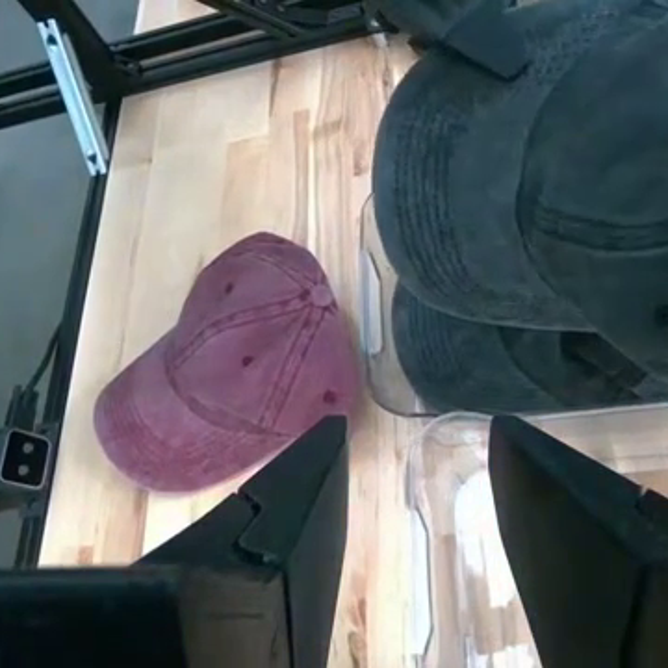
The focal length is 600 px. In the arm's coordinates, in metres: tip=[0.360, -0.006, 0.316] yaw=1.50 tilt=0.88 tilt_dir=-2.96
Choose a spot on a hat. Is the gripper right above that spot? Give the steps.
Hat: pixel (245, 372)
Where the gripper would land: (528, 592)
Error right in the image ≈ -0.171 m
Error up in the image ≈ 0.138 m
Image right, in the arm's axes = (cos(yaw), sin(yaw)) = (cos(1.50), sin(1.50)) = (0.071, 0.997)
Image up, in the arm's axes = (-sin(yaw), cos(yaw)) = (-0.997, 0.071)
Move = error right * image right + error up * image up = -0.171 * (0.071, 0.997) + 0.138 * (-0.997, 0.071) = (-0.150, -0.161) m
Target = tip + move = (0.360, -0.006) + (-0.150, -0.161) = (0.210, -0.167) m
Distance to move = sqrt((-0.150)^2 + (-0.161)^2) = 0.220 m
Lined up (within 0.02 m)? 0.220 >= 0.02, so no
